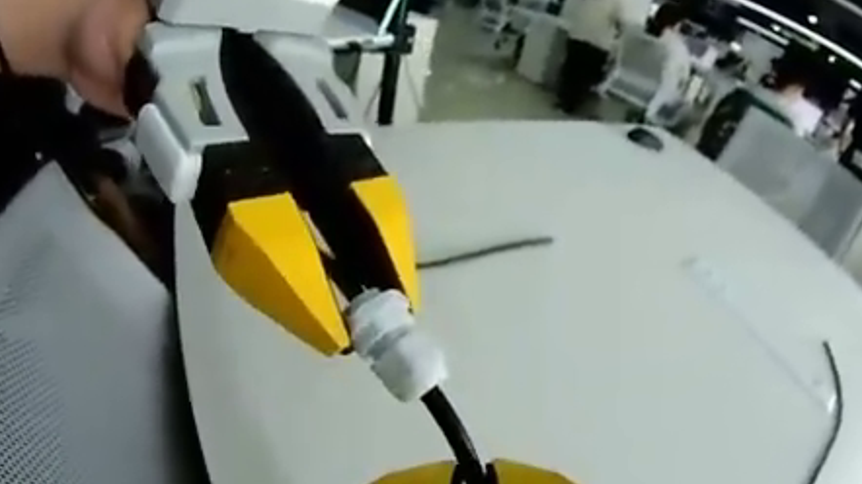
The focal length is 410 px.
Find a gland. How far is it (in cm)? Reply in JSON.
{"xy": [396, 340], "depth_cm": 10.3}
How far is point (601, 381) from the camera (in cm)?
33.2
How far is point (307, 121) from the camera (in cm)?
12.8
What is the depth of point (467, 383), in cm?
30.8
